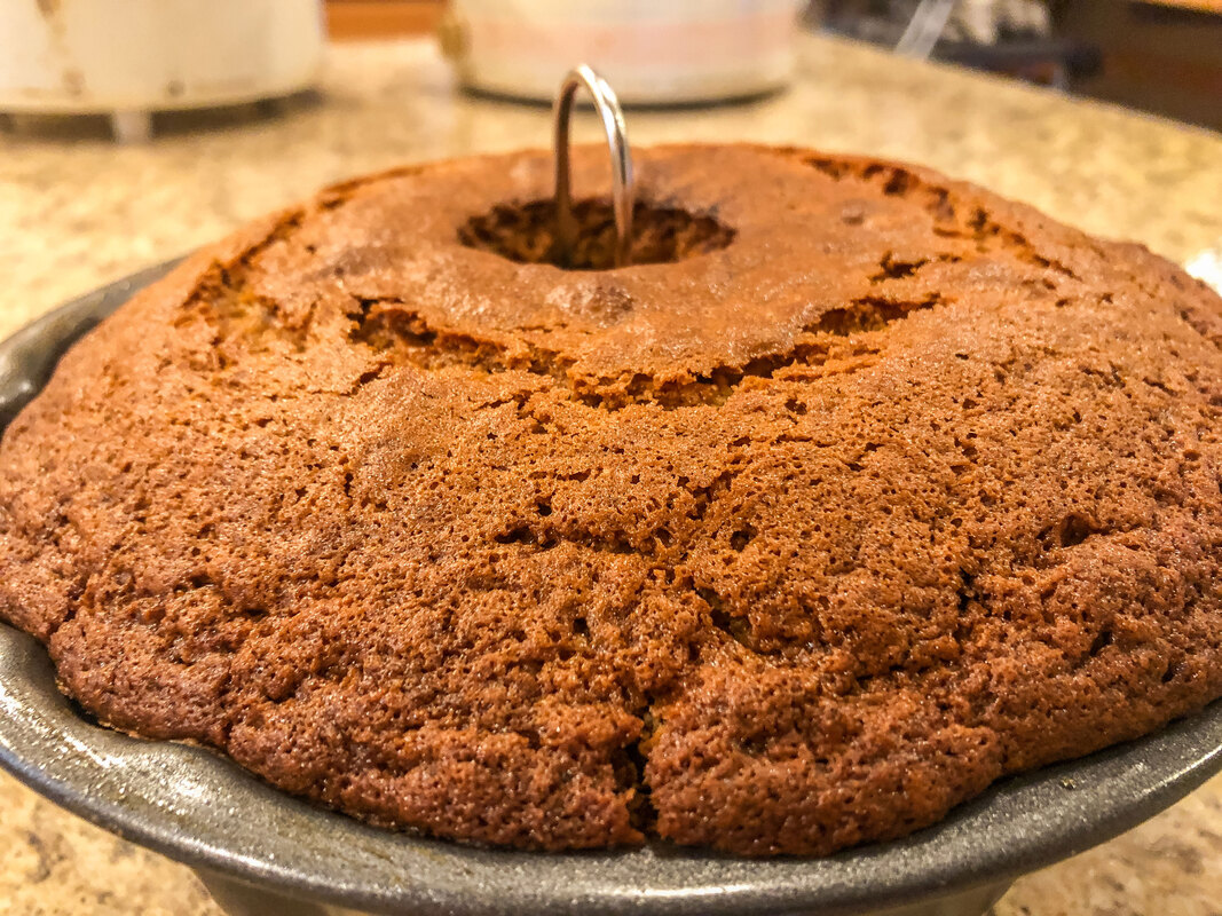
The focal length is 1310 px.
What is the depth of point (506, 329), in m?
0.229
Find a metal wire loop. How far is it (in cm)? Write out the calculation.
Location: (617, 164)
Endpoints: (583, 64), (617, 267)
Apparent size = √((617 - 583)² + (267 - 64)²) = 206 px
Actual size ≈ 4.0 cm
Depth = focal length · actual size / apparent size = 1310 · 4.0 / 206 = 25.4 cm
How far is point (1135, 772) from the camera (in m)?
0.183
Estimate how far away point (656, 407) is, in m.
0.212
